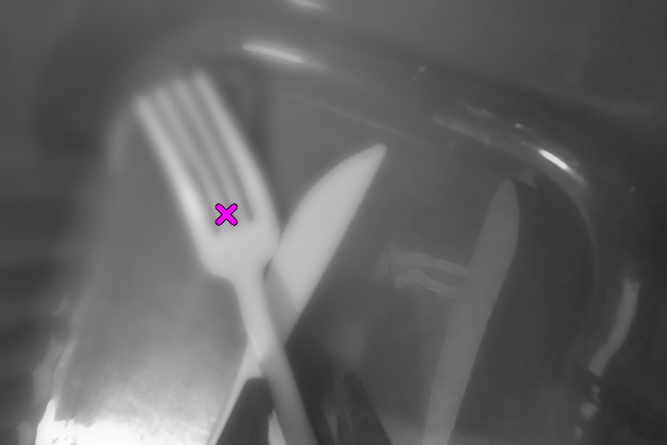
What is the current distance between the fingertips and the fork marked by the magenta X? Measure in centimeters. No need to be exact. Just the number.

5

